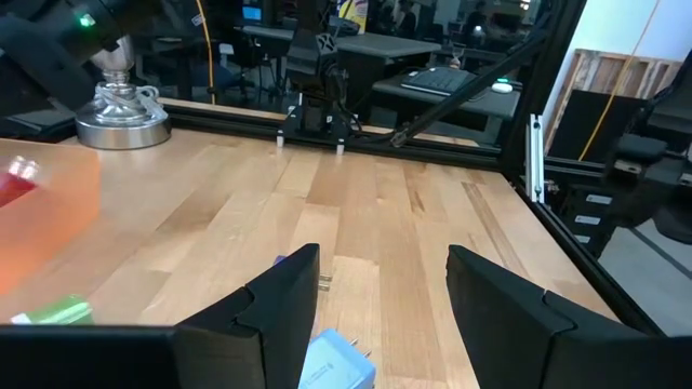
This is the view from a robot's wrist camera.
The depth of the point at 287,126 is 641 millimeters.
The distance between the lens and the point at 520,69 is 590 millimeters.
In terms of distance to the camera, between the point at 210,272 and the point at 619,126 the larger belongs to the point at 619,126.
The point at 51,251 lies at roughly 314 millimeters from the camera.
The real-world distance between the point at 431,111 and the point at 520,69 is approximately 162 millimeters.
From where the picture was taken, the point at 106,26 is about 297 millimeters away.
Seen from the camera, the point at 431,111 lies at a depth of 615 millimeters.
